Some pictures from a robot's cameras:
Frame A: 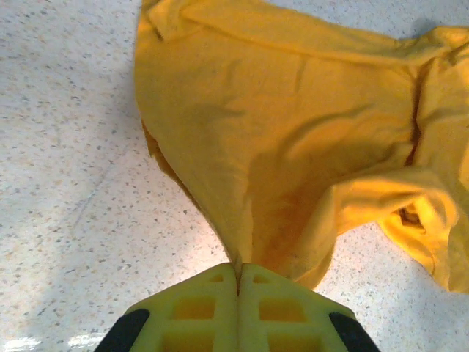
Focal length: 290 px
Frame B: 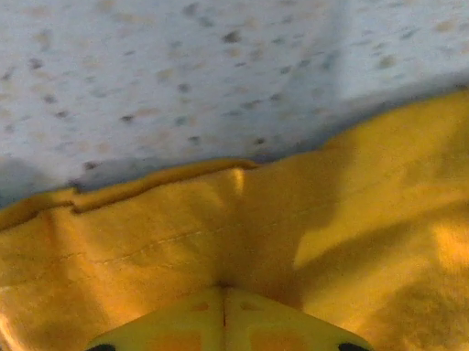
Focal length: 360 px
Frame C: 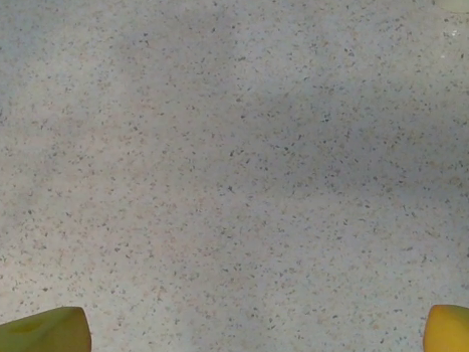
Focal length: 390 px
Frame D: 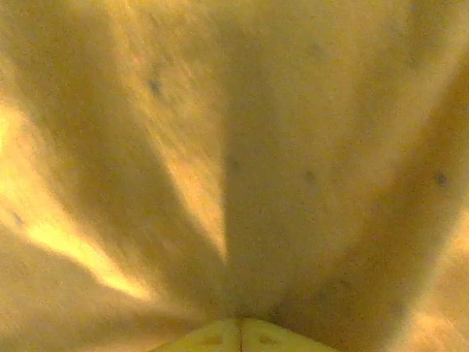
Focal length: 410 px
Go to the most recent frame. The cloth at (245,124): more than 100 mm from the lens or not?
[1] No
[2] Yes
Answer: [1] No
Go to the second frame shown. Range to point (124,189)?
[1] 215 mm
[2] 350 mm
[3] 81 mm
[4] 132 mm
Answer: [3] 81 mm
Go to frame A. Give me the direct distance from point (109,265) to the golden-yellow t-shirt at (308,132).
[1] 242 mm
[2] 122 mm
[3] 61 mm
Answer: [1] 242 mm
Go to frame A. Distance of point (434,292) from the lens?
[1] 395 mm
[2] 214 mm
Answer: [1] 395 mm
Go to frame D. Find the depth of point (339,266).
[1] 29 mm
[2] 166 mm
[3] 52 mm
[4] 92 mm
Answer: [4] 92 mm
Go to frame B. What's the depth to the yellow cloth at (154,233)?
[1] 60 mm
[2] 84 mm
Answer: [2] 84 mm
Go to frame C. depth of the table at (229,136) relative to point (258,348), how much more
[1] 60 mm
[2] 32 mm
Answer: [1] 60 mm
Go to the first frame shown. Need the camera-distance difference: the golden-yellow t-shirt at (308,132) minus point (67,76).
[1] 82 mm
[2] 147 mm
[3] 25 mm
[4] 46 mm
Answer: [1] 82 mm
